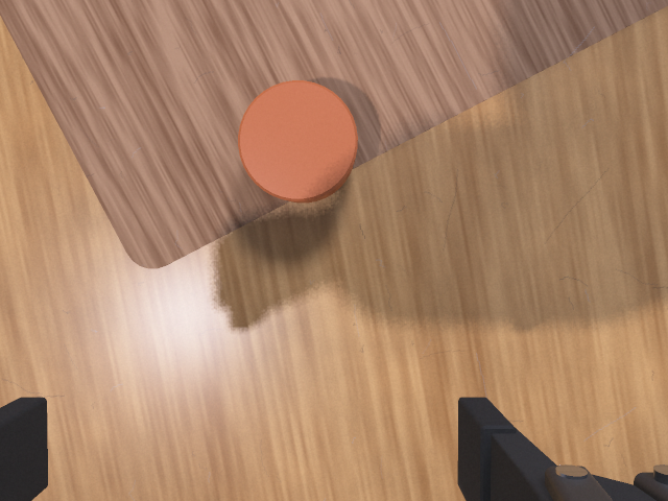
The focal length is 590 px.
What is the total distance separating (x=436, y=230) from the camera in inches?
9.42

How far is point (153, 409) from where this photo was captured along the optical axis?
0.804ft

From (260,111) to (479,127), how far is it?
89 mm

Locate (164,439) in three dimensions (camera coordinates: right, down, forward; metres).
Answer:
(-0.071, 0.079, 0.246)

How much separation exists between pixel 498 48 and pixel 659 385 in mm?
151

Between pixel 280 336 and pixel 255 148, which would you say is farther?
pixel 280 336

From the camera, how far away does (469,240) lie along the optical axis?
239mm

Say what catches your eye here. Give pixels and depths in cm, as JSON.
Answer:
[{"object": "cylinder", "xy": [297, 141], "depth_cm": 20.8}]

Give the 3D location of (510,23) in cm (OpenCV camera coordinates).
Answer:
(7.0, -9.0, 23.4)

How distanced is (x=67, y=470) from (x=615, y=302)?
0.777ft

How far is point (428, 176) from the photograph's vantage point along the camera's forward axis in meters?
0.238

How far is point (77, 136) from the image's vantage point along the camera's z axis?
0.238 metres

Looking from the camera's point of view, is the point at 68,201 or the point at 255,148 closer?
the point at 255,148

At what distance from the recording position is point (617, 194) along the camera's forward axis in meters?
0.237

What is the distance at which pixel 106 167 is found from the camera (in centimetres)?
23.9

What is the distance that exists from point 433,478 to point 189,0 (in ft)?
0.716

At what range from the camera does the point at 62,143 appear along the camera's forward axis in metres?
0.239
